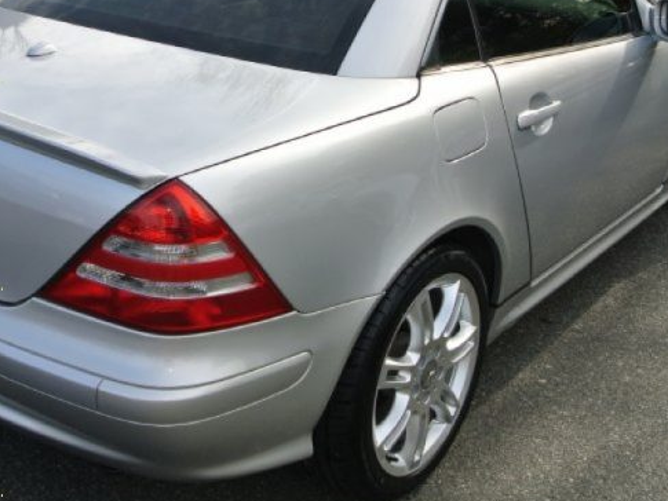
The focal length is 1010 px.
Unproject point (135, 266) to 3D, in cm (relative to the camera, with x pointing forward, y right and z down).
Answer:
(202, -40, 3)

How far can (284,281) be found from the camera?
2159mm

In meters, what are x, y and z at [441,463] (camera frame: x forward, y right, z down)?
(2.94, 0.30, 0.61)

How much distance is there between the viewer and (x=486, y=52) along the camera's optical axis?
9.42 feet

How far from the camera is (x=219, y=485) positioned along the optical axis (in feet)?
9.13

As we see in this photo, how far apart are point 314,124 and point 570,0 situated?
1487mm

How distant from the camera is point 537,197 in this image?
3.00m

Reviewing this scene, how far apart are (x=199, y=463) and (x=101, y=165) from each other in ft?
2.20

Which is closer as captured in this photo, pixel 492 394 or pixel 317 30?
pixel 317 30

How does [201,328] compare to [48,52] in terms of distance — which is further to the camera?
[48,52]

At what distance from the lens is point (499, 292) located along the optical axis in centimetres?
301

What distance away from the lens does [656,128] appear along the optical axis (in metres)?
3.75

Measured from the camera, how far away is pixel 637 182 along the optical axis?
3748 mm

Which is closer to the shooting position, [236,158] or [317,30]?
[236,158]

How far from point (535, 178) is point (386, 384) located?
80 cm

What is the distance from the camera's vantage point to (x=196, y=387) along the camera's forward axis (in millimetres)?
2058

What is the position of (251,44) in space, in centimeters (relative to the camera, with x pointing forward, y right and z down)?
(263, -22, -54)

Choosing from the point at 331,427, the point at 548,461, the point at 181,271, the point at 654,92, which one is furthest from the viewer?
the point at 654,92

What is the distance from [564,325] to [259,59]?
1.76m

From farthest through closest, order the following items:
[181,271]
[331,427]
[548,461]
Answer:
[548,461]
[331,427]
[181,271]

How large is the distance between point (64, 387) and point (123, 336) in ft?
0.54

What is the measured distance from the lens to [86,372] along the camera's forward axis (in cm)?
205

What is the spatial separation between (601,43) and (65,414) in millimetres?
2204
